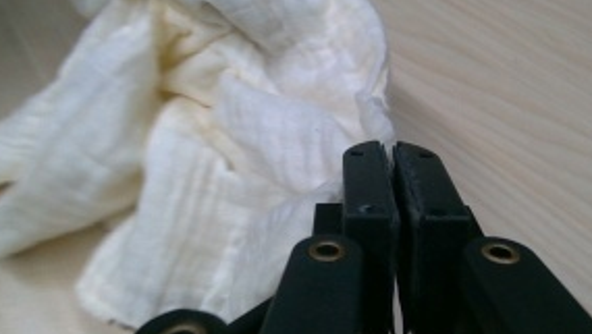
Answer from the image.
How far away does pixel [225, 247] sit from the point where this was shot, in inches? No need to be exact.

Approx. 6 in.

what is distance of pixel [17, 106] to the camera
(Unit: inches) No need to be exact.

Approx. 10 in.

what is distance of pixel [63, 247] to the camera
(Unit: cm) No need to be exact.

Approx. 20 cm.

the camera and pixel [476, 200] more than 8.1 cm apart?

Yes.

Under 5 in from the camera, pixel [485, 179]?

No.

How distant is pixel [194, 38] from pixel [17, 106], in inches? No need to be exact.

Approx. 5 in.

